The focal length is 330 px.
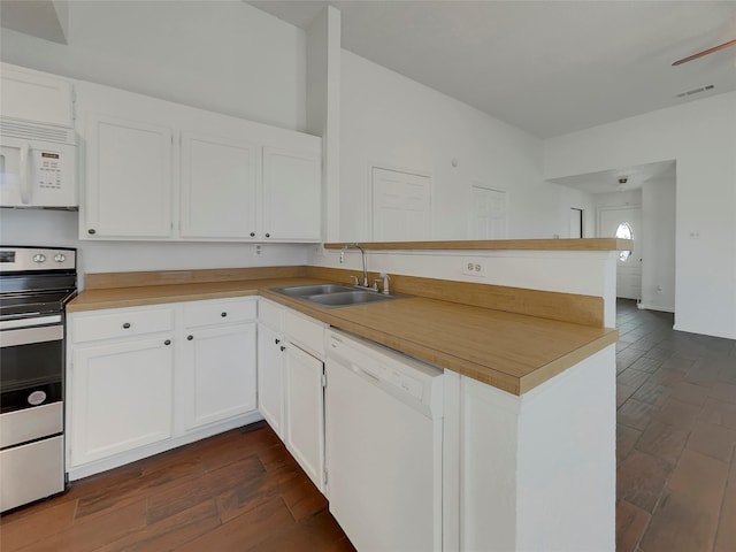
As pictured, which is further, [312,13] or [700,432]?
[312,13]

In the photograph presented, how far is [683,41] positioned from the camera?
325cm

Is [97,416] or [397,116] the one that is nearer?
[97,416]

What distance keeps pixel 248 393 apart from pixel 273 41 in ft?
9.51

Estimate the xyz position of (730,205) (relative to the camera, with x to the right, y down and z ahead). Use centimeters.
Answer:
(456, -89, 415)

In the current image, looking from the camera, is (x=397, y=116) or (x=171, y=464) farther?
(x=397, y=116)

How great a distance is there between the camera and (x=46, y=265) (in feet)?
6.42

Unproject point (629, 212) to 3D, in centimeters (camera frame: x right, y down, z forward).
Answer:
(558, -136, 705)

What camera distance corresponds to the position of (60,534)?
139cm

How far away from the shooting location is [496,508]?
771 millimetres

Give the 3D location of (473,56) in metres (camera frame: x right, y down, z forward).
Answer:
(1.12, -2.33, 3.51)

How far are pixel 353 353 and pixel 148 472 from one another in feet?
4.85

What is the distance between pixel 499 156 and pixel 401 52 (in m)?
2.52

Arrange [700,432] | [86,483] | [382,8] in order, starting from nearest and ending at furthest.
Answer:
[86,483]
[700,432]
[382,8]

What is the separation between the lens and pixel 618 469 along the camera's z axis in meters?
1.72

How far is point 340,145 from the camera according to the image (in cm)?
334

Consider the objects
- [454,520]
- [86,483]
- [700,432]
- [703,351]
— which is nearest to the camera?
[454,520]

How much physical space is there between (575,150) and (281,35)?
16.7 ft

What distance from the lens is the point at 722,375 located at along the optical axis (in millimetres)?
2941

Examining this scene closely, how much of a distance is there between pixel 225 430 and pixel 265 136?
206 centimetres

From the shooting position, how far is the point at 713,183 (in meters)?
4.28

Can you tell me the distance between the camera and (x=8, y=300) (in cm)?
167

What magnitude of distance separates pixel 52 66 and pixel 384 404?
9.27ft
